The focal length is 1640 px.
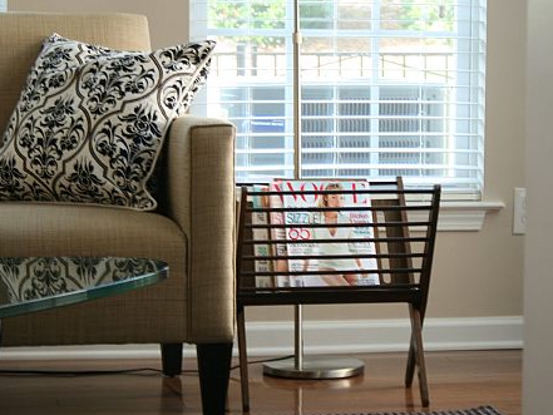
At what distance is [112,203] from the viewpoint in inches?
146

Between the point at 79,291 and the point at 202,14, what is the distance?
288 centimetres

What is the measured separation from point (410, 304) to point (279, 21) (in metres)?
1.26

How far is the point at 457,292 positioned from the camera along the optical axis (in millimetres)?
4975

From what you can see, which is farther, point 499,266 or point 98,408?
point 499,266

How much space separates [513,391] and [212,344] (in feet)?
3.07

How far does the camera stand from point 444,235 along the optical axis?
16.2 feet

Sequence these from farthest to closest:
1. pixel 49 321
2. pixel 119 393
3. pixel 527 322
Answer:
pixel 119 393 > pixel 49 321 > pixel 527 322

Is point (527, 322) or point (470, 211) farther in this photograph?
point (470, 211)

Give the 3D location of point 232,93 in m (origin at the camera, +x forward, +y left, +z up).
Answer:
(4.94, 0.13, 0.34)

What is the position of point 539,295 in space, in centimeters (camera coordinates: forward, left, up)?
(183, -30, -10)

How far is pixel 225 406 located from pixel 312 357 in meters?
1.17

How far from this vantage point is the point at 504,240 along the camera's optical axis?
5.00 meters

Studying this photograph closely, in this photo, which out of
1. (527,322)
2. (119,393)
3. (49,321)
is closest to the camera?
(527,322)

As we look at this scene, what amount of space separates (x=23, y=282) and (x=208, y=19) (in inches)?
107

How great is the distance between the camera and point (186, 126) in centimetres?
352

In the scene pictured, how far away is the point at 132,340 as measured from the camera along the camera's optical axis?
3.38m

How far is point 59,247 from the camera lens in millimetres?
3302

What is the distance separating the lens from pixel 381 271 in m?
3.97

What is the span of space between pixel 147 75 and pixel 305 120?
4.11 ft

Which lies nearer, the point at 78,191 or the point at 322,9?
the point at 78,191

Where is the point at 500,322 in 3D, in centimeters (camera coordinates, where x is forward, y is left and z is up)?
(498, -69, -35)

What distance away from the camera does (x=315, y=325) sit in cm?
486
